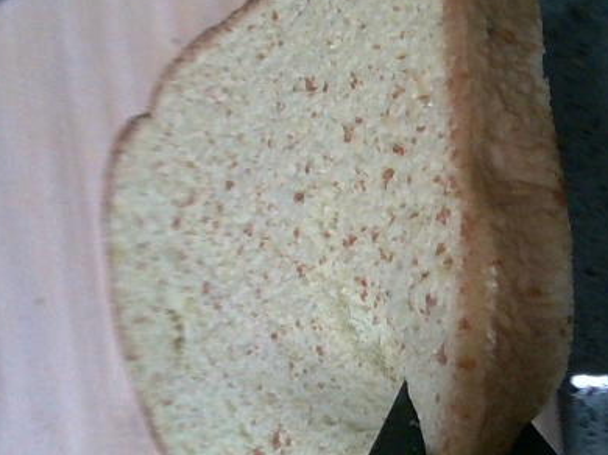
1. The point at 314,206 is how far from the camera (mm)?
121 mm
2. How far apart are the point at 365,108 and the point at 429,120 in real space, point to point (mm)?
24 mm
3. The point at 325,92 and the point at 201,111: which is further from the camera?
the point at 201,111
